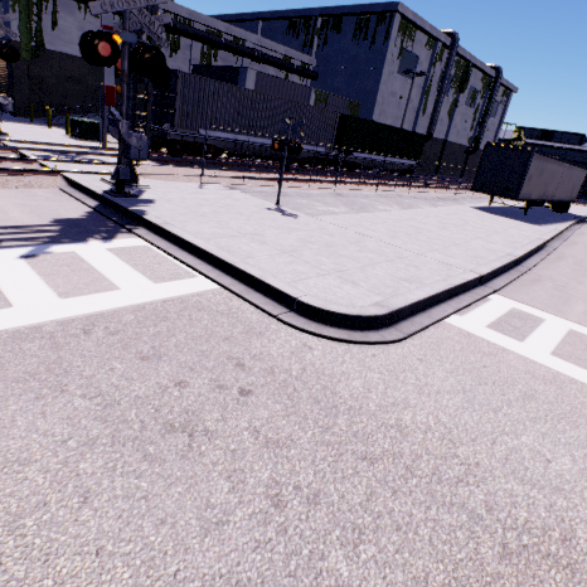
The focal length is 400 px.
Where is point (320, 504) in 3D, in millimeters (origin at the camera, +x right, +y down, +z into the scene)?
(210, 1643, 3258)

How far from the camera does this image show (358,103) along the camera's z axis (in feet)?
140

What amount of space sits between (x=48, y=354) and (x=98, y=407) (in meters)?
1.09

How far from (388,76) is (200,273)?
43.2 m

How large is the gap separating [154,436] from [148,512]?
2.41 ft

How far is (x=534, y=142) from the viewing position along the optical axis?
69.1 m

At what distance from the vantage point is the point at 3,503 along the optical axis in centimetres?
279

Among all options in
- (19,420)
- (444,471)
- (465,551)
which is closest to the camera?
(465,551)

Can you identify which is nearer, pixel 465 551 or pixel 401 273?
pixel 465 551

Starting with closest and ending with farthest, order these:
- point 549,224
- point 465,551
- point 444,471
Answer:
1. point 465,551
2. point 444,471
3. point 549,224

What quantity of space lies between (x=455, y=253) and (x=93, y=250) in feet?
29.8

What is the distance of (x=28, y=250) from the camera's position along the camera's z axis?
685cm

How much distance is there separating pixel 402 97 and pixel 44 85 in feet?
116

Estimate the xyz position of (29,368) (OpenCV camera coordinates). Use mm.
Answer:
(-2670, 748, 4079)

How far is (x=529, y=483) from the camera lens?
12.8 ft

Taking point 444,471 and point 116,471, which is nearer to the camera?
point 116,471

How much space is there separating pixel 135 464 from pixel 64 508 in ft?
1.81

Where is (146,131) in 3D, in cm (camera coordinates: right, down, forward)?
(-437, -483, 1167)

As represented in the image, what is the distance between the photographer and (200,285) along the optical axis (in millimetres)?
6782

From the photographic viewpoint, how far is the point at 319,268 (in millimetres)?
7873

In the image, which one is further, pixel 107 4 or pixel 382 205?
pixel 382 205

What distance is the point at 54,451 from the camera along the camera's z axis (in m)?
3.24

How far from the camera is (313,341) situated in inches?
223
